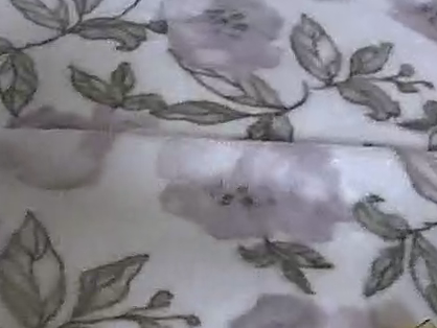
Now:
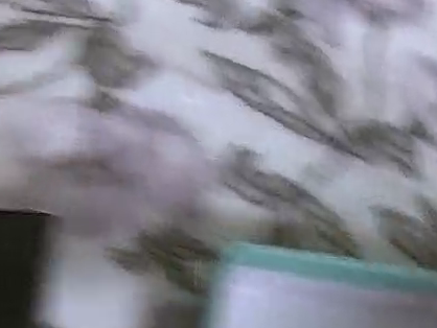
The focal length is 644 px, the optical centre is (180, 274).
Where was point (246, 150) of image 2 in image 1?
out of view
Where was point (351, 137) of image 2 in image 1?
out of view
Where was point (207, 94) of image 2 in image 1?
out of view
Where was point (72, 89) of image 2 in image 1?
out of view
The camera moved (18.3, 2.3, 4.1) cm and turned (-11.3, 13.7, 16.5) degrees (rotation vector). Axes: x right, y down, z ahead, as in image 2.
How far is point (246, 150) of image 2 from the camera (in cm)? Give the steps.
In image 1: out of view, so can't triangulate
Depth ≈ 23.9 cm
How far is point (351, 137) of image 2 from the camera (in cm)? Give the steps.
In image 1: out of view, so can't triangulate
Depth ≈ 25.2 cm
